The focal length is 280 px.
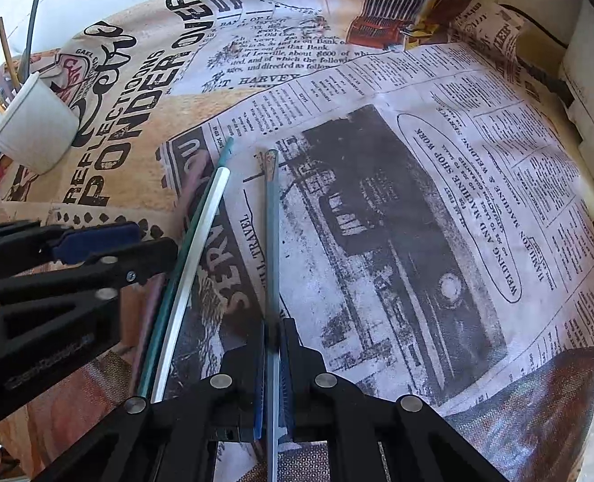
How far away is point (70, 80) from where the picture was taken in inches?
10.99

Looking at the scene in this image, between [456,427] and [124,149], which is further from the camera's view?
[124,149]

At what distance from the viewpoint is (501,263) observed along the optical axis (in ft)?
0.396

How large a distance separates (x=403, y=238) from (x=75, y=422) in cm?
24.2

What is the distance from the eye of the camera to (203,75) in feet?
0.664

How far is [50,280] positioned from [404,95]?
0.734 ft

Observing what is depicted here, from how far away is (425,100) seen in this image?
0.164 meters

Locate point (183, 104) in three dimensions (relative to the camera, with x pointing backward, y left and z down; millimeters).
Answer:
(-190, 88, -113)

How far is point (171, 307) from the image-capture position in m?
0.132

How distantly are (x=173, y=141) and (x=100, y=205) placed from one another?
0.074 meters

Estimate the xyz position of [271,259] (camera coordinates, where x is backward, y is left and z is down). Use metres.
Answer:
(-0.133, 0.012, 0.009)

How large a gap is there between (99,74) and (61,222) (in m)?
0.250

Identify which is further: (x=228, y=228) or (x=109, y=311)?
(x=228, y=228)

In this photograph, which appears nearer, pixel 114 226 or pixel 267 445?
pixel 267 445

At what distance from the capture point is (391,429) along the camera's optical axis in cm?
6.1

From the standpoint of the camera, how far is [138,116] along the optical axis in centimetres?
19.6

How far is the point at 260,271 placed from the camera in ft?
0.438

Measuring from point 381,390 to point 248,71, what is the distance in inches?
9.38

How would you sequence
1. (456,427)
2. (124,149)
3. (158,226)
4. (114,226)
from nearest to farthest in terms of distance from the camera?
(456,427) → (114,226) → (158,226) → (124,149)

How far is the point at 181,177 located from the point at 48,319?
12.9 centimetres

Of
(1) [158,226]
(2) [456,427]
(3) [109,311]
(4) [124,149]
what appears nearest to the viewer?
(3) [109,311]

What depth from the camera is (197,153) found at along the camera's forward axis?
0.550 feet

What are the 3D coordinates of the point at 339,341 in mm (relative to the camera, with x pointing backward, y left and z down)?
(-120, -20, 46)
